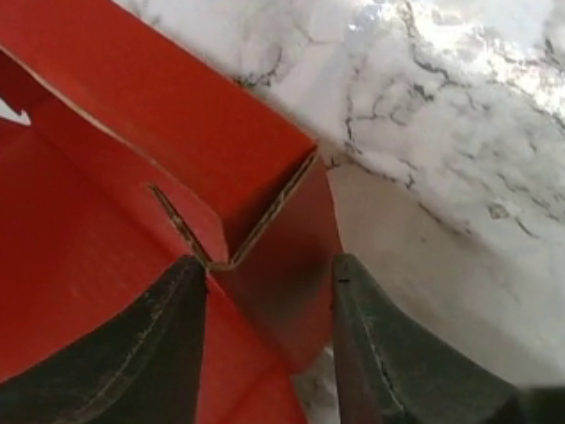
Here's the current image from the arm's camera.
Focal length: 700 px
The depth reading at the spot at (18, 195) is 20.3 cm.
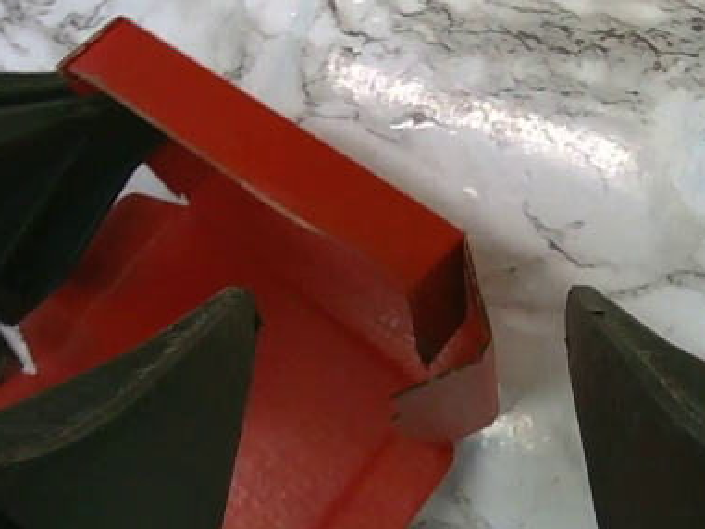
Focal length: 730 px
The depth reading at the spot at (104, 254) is 26.9 cm.
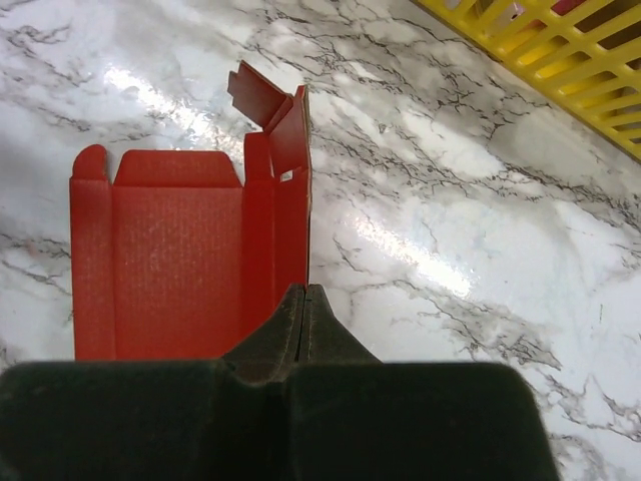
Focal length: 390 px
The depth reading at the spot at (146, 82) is 23.9 cm.
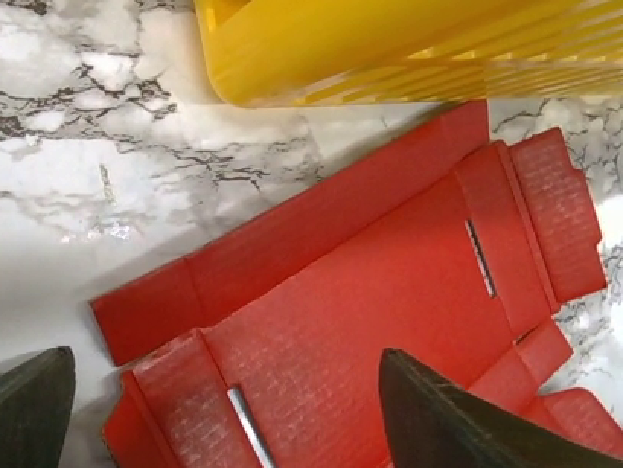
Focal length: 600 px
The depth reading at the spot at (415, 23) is 11.3 cm.
